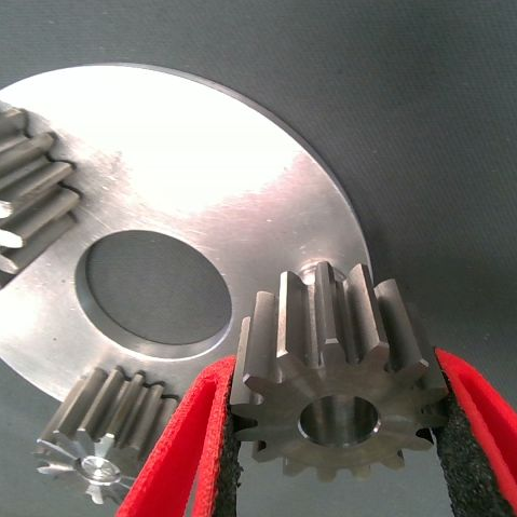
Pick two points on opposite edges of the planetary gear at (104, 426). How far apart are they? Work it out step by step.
Physical size ≈ 4.0 cm
Edge pixels: (72, 484), (135, 374)
Apparent size = sqrt((135 - 72)^2 + (484 - 374)^2) = 127 px
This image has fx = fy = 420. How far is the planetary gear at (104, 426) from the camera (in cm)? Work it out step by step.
Depth = focal length * physical size / apparent size = 420 * 4.0 / 127 = 13.2 cm
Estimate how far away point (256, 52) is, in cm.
9.9
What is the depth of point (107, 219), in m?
0.115
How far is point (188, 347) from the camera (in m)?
0.144
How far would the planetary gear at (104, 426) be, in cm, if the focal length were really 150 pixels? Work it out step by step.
Depth = focal length * physical size / apparent size = 150 * 4.0 / 127 = 4.7 cm
